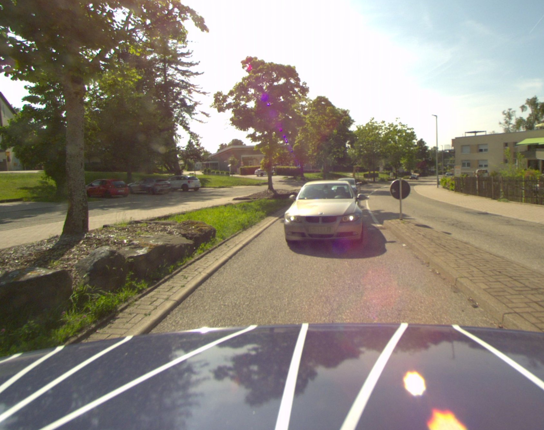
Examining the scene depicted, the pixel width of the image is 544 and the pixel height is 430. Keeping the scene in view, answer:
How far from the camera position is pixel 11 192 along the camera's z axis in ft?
79.1

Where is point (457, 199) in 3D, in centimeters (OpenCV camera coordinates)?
(1120, -91, 1641)

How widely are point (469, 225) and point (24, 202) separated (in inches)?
1050

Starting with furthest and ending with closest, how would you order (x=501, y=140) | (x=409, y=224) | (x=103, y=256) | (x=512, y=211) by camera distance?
(x=501, y=140) → (x=512, y=211) → (x=409, y=224) → (x=103, y=256)

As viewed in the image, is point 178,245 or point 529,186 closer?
point 178,245

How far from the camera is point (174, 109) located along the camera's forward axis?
37.0 metres

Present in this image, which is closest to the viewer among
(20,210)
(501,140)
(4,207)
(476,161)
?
(20,210)

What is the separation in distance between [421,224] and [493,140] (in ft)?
174

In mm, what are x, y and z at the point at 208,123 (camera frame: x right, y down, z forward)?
(-8867, -13321, 42283)

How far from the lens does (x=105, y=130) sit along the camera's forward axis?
1085 inches

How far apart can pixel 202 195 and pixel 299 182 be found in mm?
18046

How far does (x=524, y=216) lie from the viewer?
30.8 ft

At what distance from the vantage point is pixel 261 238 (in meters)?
8.39

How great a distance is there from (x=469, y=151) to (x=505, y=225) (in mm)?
55364

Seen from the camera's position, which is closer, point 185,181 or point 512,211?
point 512,211

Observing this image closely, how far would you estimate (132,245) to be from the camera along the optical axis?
5.74 meters

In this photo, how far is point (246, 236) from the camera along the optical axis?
8.29 meters

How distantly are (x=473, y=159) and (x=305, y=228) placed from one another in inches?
2358

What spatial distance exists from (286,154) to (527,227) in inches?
1727

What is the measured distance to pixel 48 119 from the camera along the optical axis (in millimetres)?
22499

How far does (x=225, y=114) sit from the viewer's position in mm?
17627

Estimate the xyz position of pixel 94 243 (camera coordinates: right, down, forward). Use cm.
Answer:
(-319, 47, 593)

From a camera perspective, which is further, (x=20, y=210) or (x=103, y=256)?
(x=20, y=210)
